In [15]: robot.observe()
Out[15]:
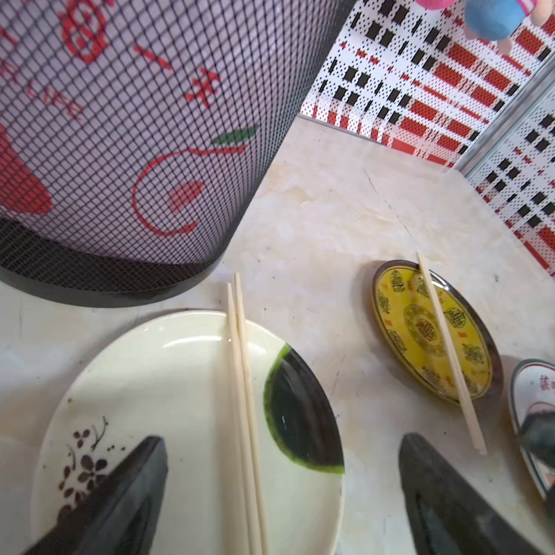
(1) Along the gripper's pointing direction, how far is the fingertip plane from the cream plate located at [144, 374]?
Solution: 7.0cm
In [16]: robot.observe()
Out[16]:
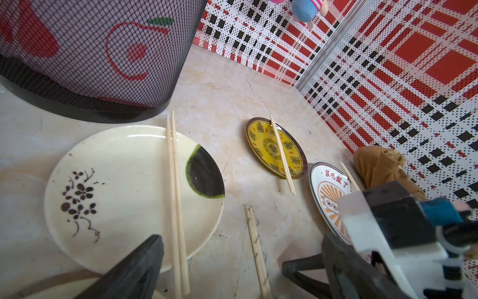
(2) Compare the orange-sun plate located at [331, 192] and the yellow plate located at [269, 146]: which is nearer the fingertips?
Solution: The yellow plate
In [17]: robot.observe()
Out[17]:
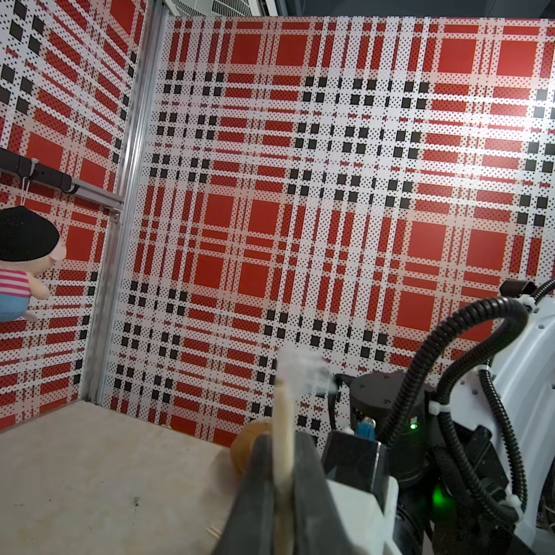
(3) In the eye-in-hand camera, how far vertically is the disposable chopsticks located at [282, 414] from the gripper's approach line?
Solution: 2.8cm up
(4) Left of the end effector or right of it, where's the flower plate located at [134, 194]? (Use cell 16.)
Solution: Left
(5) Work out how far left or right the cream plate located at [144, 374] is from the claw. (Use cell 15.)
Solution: 7.6cm to the left
